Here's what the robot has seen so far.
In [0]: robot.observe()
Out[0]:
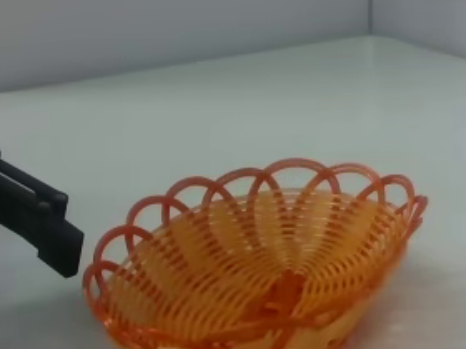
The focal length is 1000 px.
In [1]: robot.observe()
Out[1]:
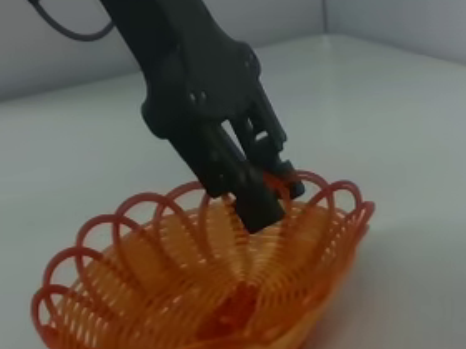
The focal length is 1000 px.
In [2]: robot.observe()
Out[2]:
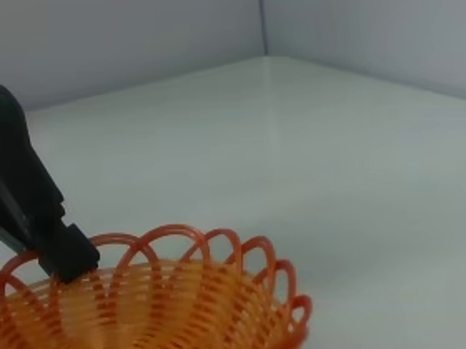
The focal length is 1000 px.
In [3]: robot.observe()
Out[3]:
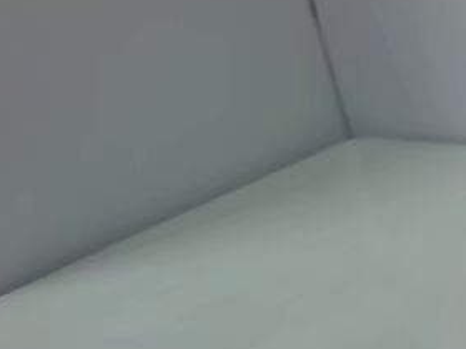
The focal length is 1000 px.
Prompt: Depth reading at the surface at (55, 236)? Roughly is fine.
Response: 900 mm.

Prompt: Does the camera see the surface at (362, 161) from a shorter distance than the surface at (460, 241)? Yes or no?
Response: No.

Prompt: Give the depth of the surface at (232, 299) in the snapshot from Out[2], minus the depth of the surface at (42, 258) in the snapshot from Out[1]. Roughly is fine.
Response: -145 mm.

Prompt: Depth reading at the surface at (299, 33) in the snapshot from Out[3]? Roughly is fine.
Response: 967 mm.

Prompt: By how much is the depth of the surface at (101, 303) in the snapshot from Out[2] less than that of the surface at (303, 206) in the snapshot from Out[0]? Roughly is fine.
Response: 65 mm.

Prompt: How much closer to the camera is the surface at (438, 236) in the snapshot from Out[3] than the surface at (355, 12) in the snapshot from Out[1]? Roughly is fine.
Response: 303 mm.

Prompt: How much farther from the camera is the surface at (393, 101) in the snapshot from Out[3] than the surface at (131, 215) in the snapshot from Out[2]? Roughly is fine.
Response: 297 mm.

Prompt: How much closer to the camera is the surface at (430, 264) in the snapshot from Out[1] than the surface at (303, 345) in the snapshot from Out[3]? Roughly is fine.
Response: 81 mm.

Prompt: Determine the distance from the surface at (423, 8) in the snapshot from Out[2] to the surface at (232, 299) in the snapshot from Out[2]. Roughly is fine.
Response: 451 mm.

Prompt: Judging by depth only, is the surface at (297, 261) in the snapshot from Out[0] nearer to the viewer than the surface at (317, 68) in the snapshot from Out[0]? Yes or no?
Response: Yes.

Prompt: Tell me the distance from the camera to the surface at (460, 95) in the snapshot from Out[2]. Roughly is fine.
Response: 764 mm.

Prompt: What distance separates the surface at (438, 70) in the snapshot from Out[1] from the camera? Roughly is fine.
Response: 814 mm.

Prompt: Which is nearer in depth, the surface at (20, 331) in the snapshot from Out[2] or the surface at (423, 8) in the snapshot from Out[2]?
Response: The surface at (20, 331) in the snapshot from Out[2].

